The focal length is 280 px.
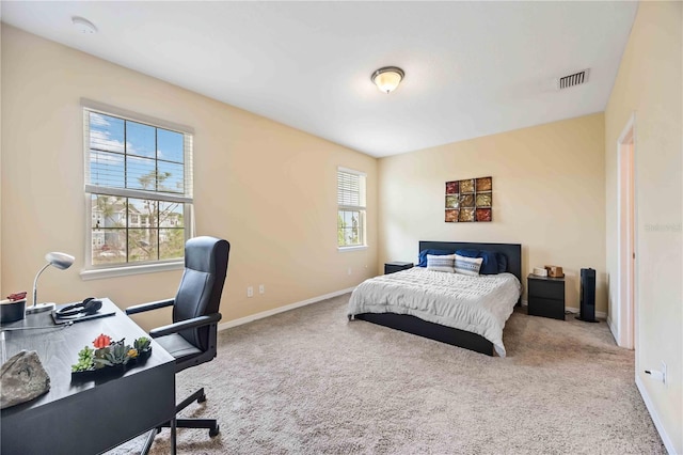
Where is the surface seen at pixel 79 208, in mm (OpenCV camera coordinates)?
(-2228, -159, 2393)

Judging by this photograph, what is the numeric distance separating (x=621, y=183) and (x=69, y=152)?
5022 mm

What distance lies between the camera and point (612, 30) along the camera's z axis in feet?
6.98

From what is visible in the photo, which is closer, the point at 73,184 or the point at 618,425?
the point at 618,425

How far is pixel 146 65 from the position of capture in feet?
8.54

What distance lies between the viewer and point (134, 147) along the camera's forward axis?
273 centimetres

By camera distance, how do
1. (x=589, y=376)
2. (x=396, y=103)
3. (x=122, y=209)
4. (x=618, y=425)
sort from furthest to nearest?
(x=396, y=103) > (x=122, y=209) > (x=589, y=376) > (x=618, y=425)

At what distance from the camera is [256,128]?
3699 millimetres

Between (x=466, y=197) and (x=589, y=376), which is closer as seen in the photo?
(x=589, y=376)

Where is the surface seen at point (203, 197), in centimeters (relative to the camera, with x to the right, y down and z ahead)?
(-156, -34, 318)

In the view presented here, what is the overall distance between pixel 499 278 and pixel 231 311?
11.5 ft

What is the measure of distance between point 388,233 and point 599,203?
3.19 m

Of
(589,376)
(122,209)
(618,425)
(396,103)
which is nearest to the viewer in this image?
(618,425)

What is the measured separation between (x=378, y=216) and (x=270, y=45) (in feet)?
13.3

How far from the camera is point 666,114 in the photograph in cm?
153

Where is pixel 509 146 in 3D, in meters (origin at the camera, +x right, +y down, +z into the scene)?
(2.58, -1.24, 4.32)

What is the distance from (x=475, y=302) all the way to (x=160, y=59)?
3655 mm

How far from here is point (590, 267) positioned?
12.2ft

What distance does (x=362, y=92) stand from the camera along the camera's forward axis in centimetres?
308

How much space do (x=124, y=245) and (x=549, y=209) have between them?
205 inches

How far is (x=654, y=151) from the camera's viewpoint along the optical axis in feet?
5.58

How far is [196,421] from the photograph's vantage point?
1.65m
